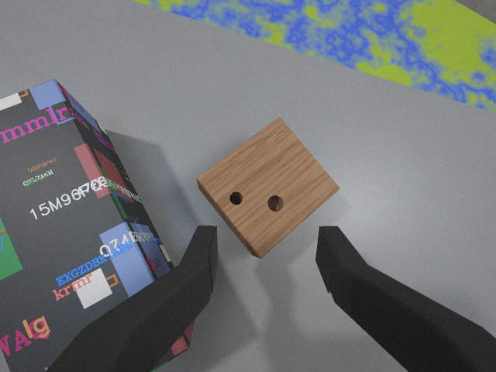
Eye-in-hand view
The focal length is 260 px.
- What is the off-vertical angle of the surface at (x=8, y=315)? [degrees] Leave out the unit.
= 90
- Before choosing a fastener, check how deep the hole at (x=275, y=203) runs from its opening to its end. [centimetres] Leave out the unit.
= 1
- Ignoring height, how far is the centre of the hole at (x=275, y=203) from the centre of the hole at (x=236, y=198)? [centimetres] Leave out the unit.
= 2
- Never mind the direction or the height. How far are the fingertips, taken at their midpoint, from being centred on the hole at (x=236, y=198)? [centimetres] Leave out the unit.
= 3
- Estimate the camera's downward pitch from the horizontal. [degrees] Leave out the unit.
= 76
